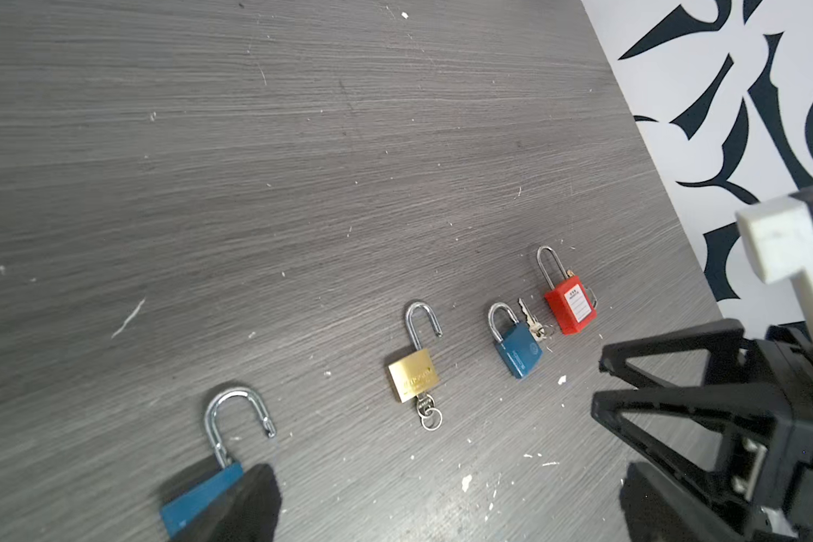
Operator: Suppose the brass padlock at (414, 375) got nudged directly toward the red padlock at (570, 304). Would it move to the left or right in the image? Format: JSON
Robot: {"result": "right"}
Operator: After rotating the frame by 180°, which direction from the brass padlock at (414, 375), right or left, would you look to find the red padlock at (570, 304)? Format: JSON
Robot: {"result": "left"}
